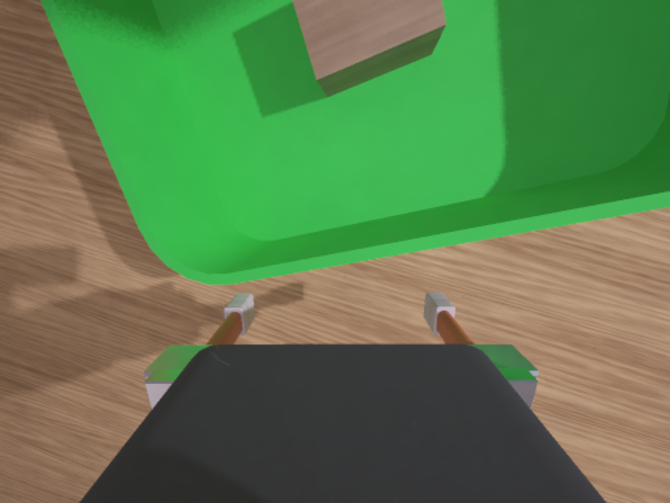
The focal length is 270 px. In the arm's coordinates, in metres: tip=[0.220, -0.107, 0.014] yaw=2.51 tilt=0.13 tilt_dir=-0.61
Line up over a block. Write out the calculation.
Block: at (367, 37)
Where the gripper would land: (351, 258)
Error right in the image: about 0.011 m
Error up in the image: about 0.134 m
Image right, in the arm's axes = (cos(yaw), sin(yaw)) = (cos(2.51), sin(2.51)) = (-0.807, 0.590)
Image up, in the arm's axes = (-sin(yaw), cos(yaw)) = (-0.590, -0.807)
Move = error right * image right + error up * image up = 0.011 * (-0.807, 0.590) + 0.134 * (-0.590, -0.807) = (-0.088, -0.102) m
New position = tip + move = (0.220, -0.107) + (-0.088, -0.102) = (0.132, -0.209) m
Length of the move = sqrt((-0.088)^2 + (-0.102)^2) = 0.135 m
Lined up already (within 0.02 m)? 0.135 >= 0.02, so no
